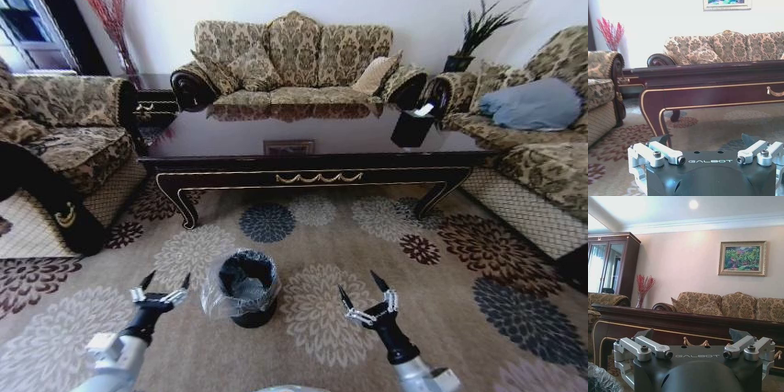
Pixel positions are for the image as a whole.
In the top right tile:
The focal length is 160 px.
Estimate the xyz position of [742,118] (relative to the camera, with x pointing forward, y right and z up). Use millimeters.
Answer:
(1454, 523, -195)

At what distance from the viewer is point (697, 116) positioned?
5.329ft

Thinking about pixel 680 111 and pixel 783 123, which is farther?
pixel 680 111

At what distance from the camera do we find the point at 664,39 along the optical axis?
271.9 cm

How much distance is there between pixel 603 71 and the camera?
1.293 meters

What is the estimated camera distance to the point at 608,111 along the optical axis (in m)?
1.305

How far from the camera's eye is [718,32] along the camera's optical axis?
2.679m

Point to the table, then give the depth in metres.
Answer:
(729,79), 0.747 metres

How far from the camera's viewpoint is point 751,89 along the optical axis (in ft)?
2.486

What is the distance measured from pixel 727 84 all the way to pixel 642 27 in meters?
2.397

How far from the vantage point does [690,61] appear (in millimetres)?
2234

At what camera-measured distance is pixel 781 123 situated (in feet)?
4.159

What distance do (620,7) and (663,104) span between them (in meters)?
2.548

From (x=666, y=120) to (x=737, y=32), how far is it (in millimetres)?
1810

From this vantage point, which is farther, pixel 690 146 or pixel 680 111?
pixel 680 111

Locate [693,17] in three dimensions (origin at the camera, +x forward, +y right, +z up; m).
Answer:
(2.644, 0.133, 1.314)

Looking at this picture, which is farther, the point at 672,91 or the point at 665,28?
the point at 665,28

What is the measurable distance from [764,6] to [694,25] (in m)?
1.195
